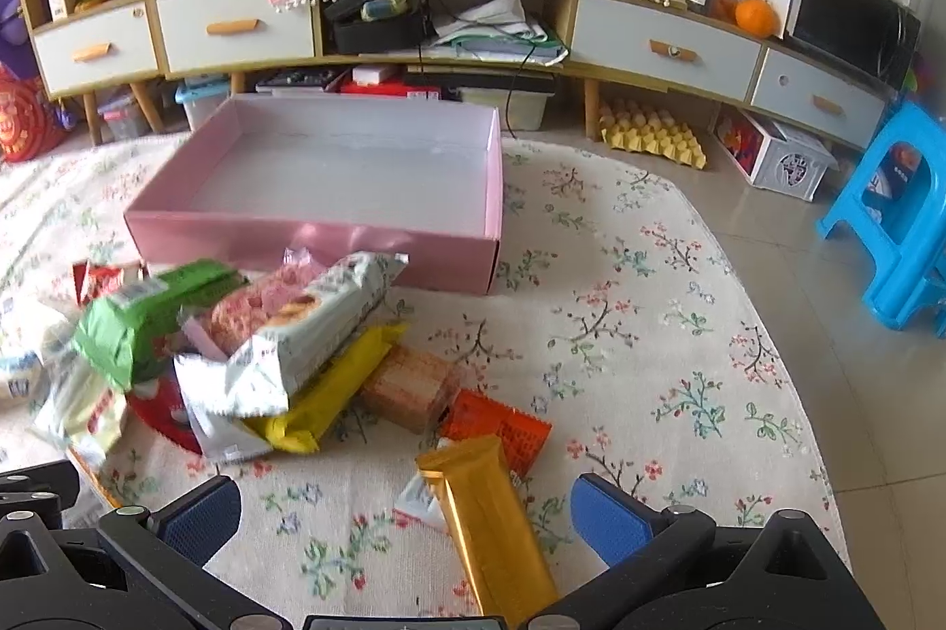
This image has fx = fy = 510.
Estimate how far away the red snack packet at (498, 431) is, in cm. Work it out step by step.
Real size ~ 4.9 cm
Opposite edges: (451, 407), (539, 453)
Size in pixels = sqrt((539 - 451)**2 + (453 - 407)**2) = 99 px
Distance = focal length * real size / size in pixels = 510 * 4.9 / 99 = 25.2 cm
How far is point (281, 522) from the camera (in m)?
0.222
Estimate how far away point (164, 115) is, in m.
1.126
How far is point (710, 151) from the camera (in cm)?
112.9
